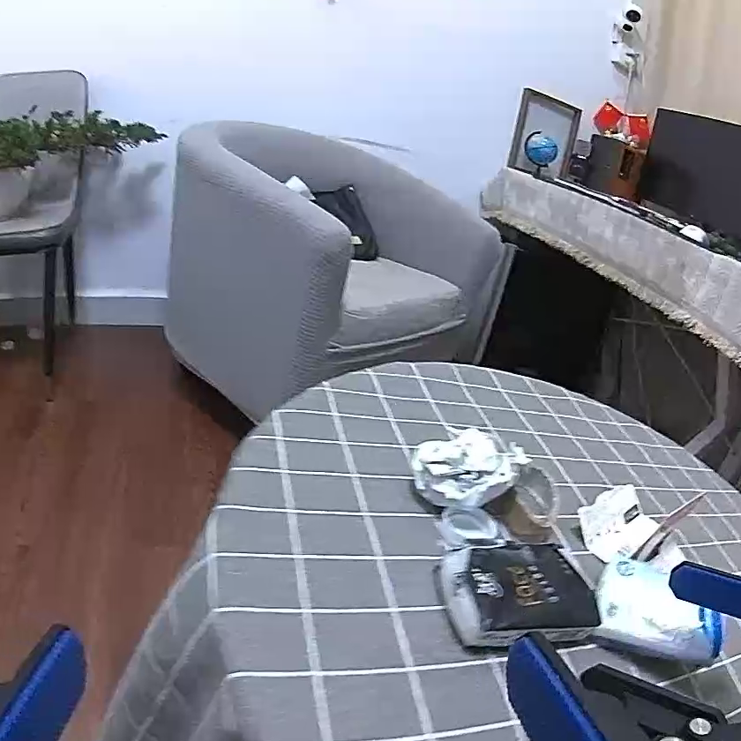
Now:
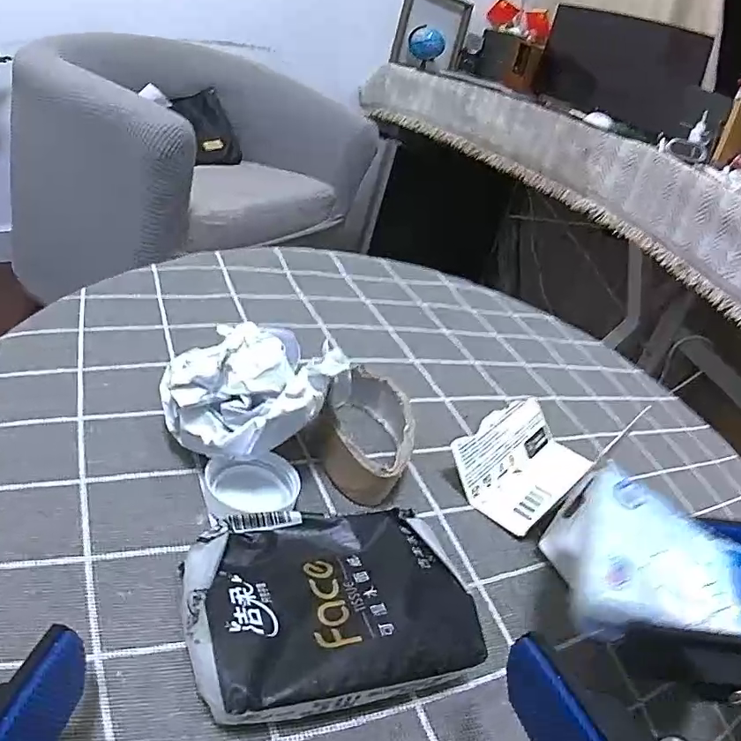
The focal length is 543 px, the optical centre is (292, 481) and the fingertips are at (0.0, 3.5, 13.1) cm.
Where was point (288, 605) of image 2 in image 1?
[506, 583]
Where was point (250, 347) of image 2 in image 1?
[478, 443]
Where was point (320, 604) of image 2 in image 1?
[518, 586]
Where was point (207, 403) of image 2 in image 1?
[451, 474]
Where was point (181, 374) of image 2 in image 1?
[433, 455]
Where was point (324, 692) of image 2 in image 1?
[524, 626]
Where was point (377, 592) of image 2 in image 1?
[548, 582]
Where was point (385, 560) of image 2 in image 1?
[550, 568]
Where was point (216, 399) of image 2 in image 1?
[457, 472]
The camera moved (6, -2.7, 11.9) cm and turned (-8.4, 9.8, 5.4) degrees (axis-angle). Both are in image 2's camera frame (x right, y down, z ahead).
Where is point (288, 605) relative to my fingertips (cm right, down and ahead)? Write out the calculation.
In image 1: (506, 583)
Lens distortion: noticeable, but triangulation still works here
Without the rotation = (506, 583) rotated by (8.4, -9.8, -5.4) degrees = (407, 484)
Disparity in y = 484 - 605 = -121 px
Pixels from centre = 484 - 481 = 3 px
Depth = (focal length * move down - pixels from centre * move ahead) / disparity = (543 * (-2.7) - 3 * 11.9) / (-121) = (-1466.1 - 35.7) / (-121) = -1501.8 / (-121) = 12.4 cm
Right of the camera = (x - centre x) * depth / focal length = (288 - 292) * 12.4 / 543 = -0.1 cm
Down from the camera = (y - centre y) * depth / focal length = (605 - 481) * 12.4 / 543 = 2.8 cm
Offset = (right, down, depth) - fingertips = (-0.1, 2.8, 12.4) - (0.0, 3.5, 13.1) = (-0.1, -0.7, -0.7) cm
Between the fingers? yes
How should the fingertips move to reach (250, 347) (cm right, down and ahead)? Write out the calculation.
In image 1: (478, 443)
Lens distortion: too large to triangulate
Estimated depth ~ 16.6 cm
Right of the camera = (x - centre x) * depth / focal length = (250 - 292) * 16.6 / 543 = -1.3 cm
Down from the camera = (y - centre y) * depth / focal length = (347 - 481) * 16.6 / 543 = -4.1 cm
Offset = (right, down, depth) - fingertips = (-1.3, -4.1, 16.6) - (0.0, 3.5, 13.1) = (-1.3, -7.6, 3.5) cm
Between the fingers? no
